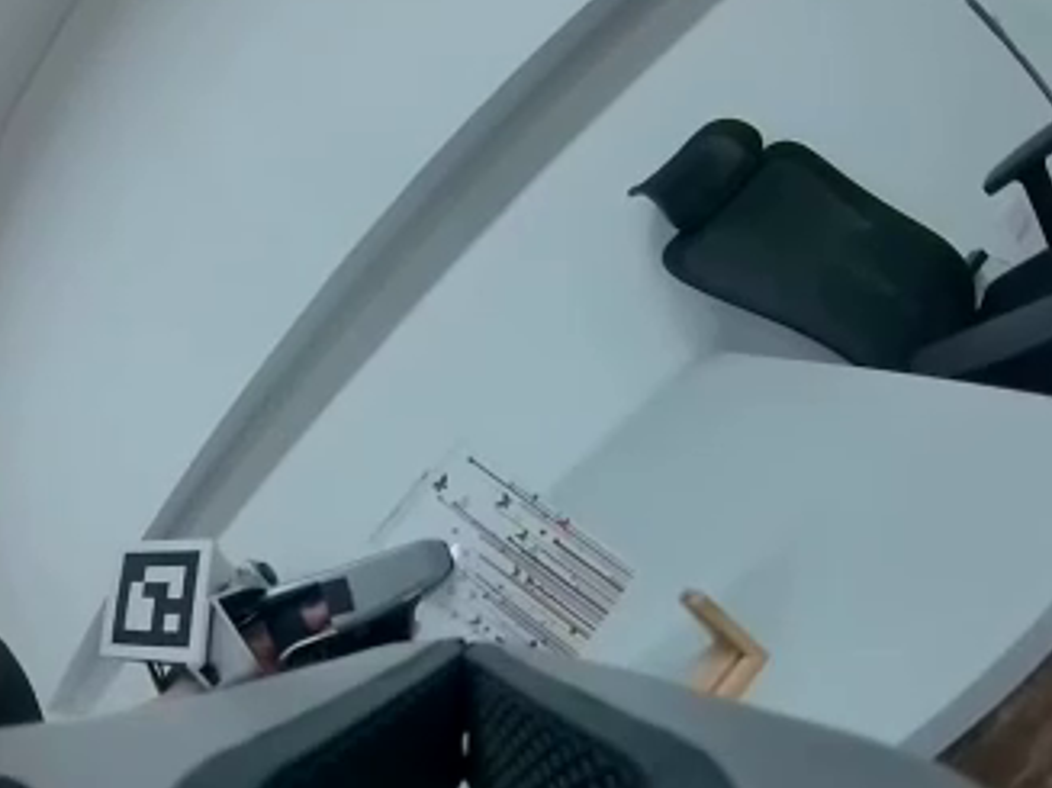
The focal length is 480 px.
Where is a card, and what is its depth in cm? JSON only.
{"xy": [516, 535], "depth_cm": 28.8}
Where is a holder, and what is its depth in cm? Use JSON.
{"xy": [725, 638], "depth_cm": 25.9}
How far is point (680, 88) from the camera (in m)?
0.93
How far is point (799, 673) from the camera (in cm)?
23.7
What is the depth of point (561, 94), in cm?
98.7
